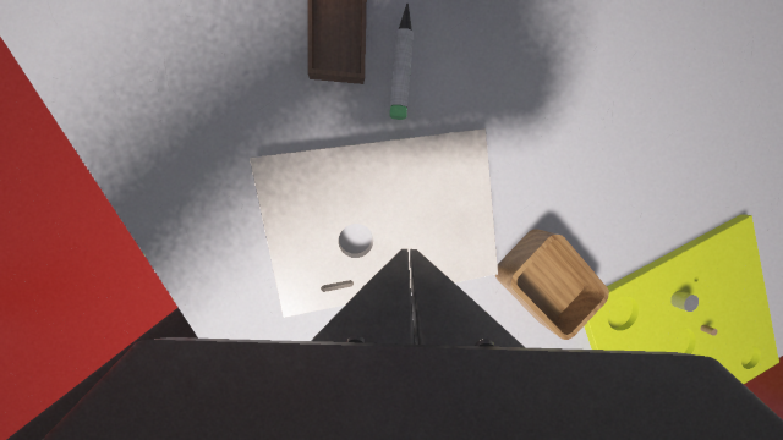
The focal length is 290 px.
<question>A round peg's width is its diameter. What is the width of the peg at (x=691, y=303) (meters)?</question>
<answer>0.018 meters</answer>
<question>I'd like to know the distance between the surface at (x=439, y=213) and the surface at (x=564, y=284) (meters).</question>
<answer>0.155 meters</answer>
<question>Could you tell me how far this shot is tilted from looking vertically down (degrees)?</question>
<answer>12 deg</answer>
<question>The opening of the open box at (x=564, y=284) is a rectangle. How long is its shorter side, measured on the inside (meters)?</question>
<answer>0.055 meters</answer>
